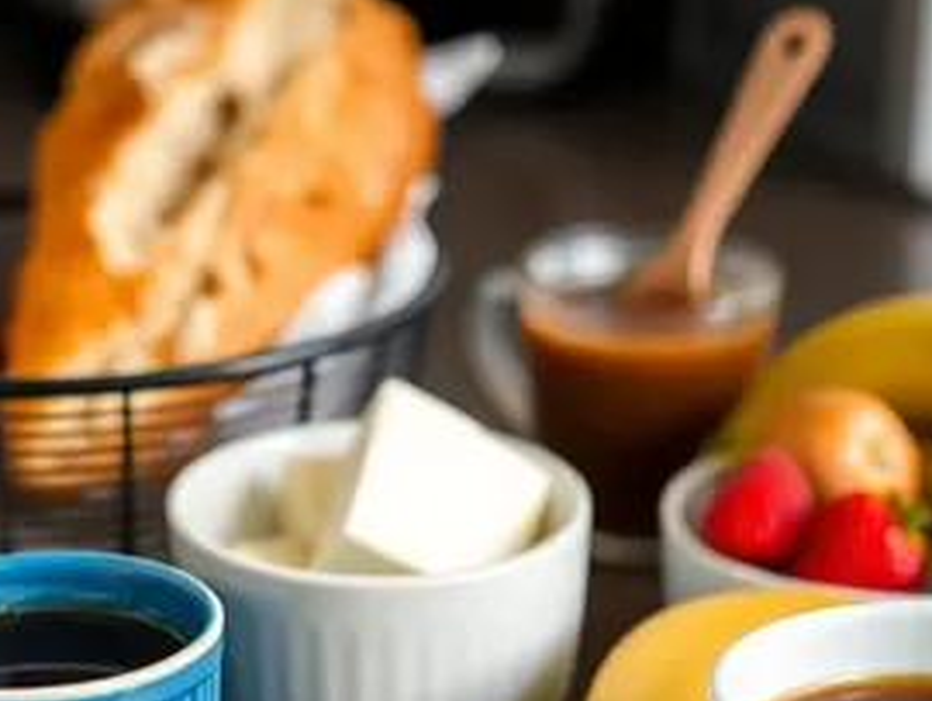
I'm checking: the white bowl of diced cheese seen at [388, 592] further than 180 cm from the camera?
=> No.
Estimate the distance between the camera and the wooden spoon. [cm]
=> 111.6
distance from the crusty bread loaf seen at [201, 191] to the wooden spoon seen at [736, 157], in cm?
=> 15.5
